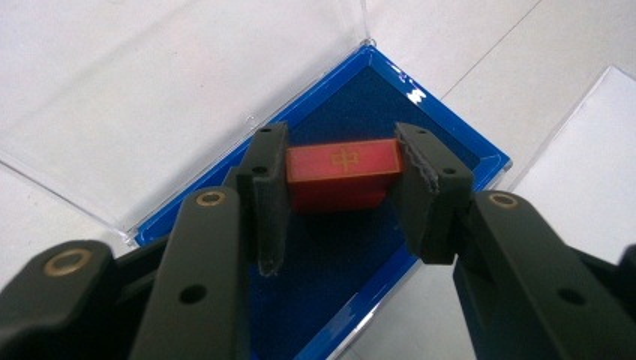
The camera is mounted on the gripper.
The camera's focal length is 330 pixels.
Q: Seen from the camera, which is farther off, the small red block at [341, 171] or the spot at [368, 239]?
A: The spot at [368, 239] is further.
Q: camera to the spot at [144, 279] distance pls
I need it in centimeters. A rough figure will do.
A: Roughly 7 centimeters from the viewpoint.
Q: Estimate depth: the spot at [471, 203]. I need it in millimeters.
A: Estimated at 79 millimeters.
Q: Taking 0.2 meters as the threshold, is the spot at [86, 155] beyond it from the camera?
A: No
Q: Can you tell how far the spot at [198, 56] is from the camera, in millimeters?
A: That's 171 millimeters.
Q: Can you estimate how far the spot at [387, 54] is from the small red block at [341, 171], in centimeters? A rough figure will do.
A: Approximately 10 centimeters.
